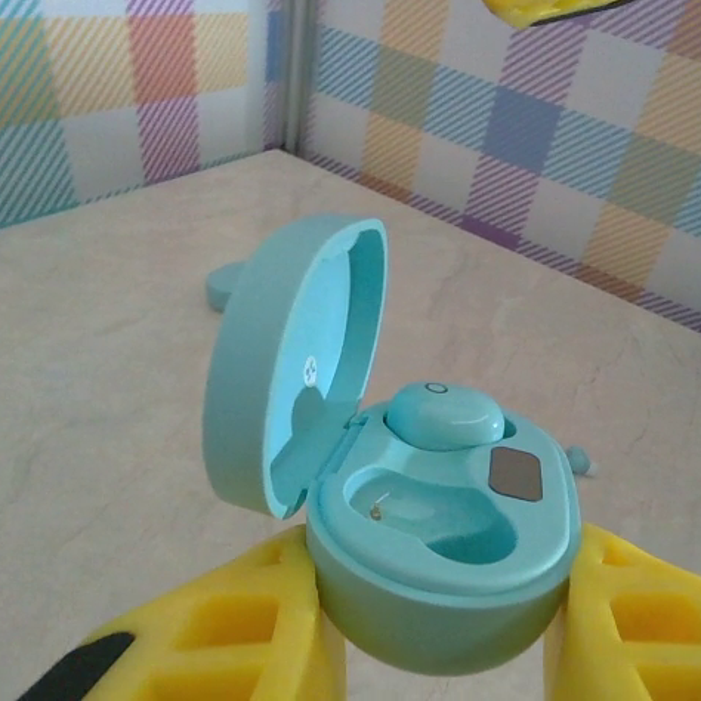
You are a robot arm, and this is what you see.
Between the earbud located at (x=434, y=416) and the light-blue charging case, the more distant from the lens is the earbud.
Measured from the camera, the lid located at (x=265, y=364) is 62 mm away.
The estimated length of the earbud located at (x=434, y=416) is 21 mm.
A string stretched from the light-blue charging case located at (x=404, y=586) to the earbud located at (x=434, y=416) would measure 35 mm.
